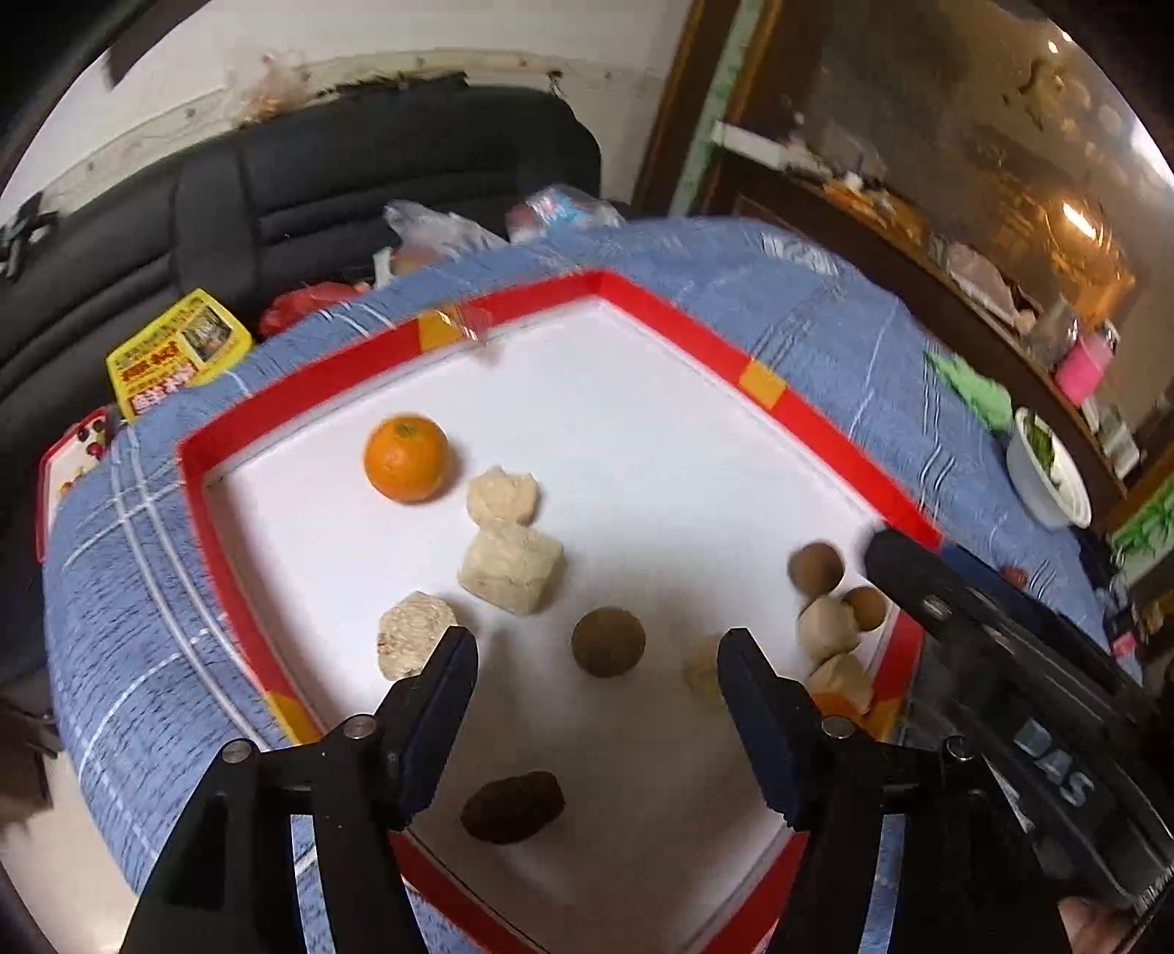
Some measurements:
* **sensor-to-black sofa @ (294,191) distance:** 578 millimeters
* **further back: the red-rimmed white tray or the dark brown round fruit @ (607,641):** The red-rimmed white tray
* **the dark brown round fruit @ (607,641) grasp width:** 25 millimeters
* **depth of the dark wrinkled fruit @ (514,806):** 104 millimeters
